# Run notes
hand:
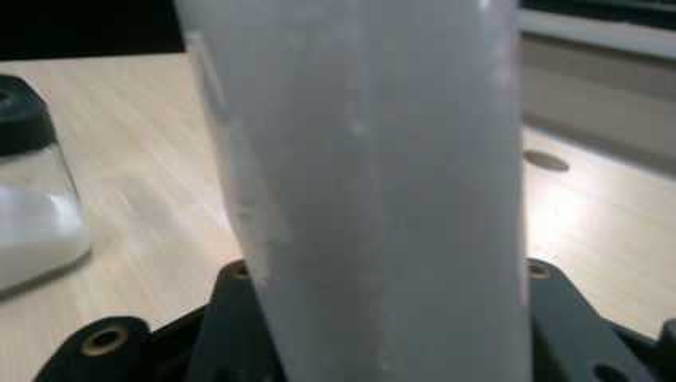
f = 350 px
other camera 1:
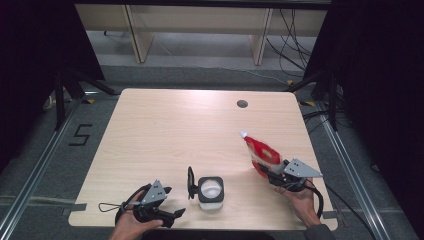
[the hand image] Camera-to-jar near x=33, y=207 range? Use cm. About 15.0 cm
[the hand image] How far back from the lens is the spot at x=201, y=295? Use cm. About 17.6 cm
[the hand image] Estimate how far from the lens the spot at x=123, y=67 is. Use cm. About 47.8 cm
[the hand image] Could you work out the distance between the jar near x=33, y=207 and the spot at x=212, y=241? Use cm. About 8.6 cm
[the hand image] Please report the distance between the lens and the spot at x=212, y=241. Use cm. About 21.0 cm
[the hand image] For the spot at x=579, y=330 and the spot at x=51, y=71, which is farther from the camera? The spot at x=51, y=71
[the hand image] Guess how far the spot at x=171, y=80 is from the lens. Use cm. About 45.4 cm
